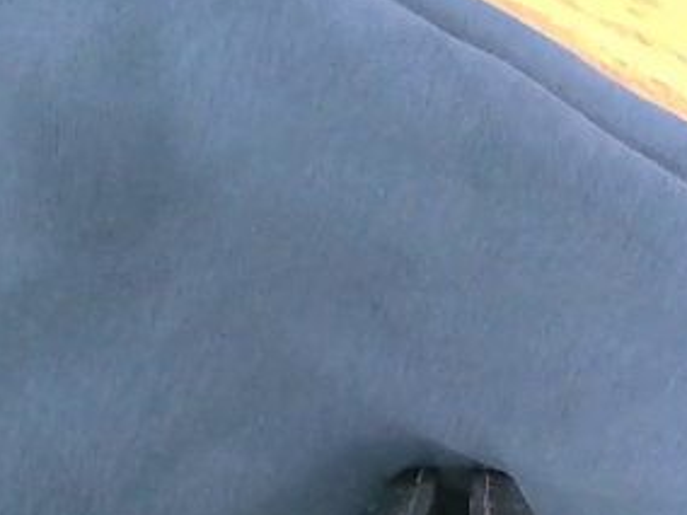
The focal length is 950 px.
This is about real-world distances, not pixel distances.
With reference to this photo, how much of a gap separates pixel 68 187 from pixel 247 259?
2.6cm

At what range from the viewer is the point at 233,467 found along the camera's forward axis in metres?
0.14

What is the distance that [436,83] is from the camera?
0.455 ft

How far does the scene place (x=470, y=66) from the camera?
13.9 centimetres

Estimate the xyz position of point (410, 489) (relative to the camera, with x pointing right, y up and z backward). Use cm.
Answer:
(0.9, -3.2, -13.0)

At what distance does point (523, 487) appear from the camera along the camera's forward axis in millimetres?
145

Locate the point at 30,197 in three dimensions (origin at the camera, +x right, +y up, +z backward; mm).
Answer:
(-42, 8, -140)

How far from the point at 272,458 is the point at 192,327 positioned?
2.3 cm

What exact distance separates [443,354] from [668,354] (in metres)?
0.04

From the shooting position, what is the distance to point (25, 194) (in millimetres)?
140

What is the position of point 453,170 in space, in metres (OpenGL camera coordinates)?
(0.016, 0.013, -0.141)

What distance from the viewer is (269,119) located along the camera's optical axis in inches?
5.51

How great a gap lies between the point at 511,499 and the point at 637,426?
0.03 metres

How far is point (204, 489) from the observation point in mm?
145

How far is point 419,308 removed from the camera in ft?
0.47

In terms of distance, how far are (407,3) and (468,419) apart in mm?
62

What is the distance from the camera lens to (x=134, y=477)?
145 millimetres

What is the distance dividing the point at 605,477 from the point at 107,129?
90 mm
